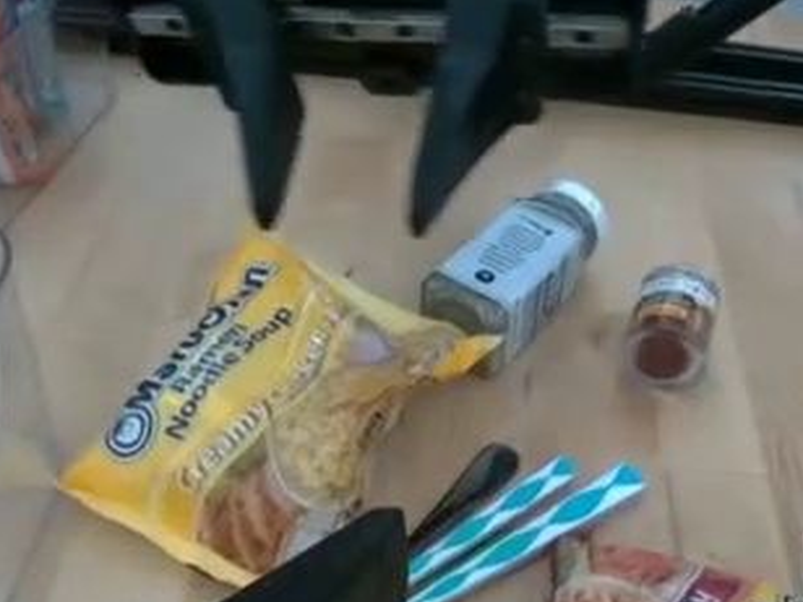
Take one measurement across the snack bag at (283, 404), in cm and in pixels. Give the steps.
True size: about 13.1 cm
Edges: (170, 551), (368, 295)
Apparent size = sqrt((368 - 170)^2 + (551 - 295)^2) = 324 px
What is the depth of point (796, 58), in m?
0.596
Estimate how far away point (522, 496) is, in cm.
34.0
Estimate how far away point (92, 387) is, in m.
0.364
